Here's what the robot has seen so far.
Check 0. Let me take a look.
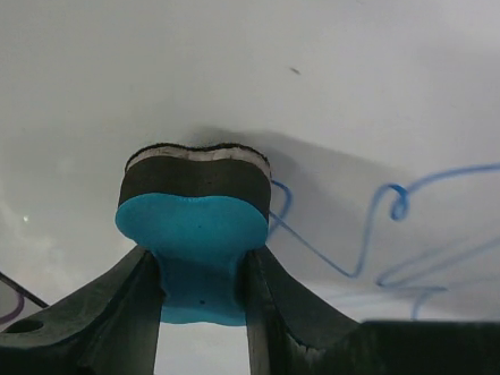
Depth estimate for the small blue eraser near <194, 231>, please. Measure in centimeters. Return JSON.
{"result_cm": 11.7}
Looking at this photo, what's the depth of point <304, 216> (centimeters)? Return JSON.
{"result_cm": 17.4}
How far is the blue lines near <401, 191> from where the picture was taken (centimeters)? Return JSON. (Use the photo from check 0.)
{"result_cm": 15.5}
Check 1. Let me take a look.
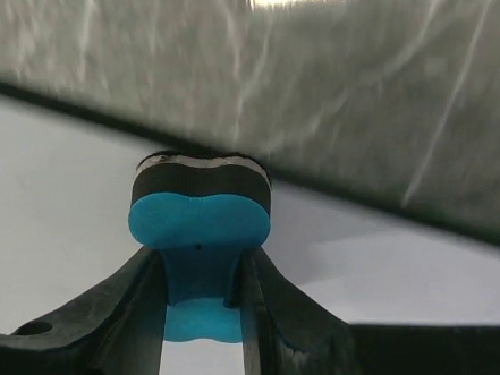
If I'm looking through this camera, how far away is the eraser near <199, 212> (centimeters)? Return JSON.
{"result_cm": 11.3}
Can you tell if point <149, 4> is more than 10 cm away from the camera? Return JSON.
{"result": true}
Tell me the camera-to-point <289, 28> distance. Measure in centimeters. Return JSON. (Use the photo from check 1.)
{"result_cm": 22.9}
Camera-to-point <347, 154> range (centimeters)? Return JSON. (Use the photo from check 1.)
{"result_cm": 23.4}
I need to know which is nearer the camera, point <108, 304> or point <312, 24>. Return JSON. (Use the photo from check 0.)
{"result": "point <108, 304>"}
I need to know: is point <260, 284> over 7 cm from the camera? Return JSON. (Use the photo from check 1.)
{"result": true}
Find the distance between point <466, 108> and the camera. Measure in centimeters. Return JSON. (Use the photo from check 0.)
{"result_cm": 12.3}
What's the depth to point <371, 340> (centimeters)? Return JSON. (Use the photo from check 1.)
{"result_cm": 3.4}
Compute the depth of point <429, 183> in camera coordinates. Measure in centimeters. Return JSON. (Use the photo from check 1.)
{"result_cm": 21.4}
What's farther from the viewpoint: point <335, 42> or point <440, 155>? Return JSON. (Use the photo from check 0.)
{"result": "point <440, 155>"}
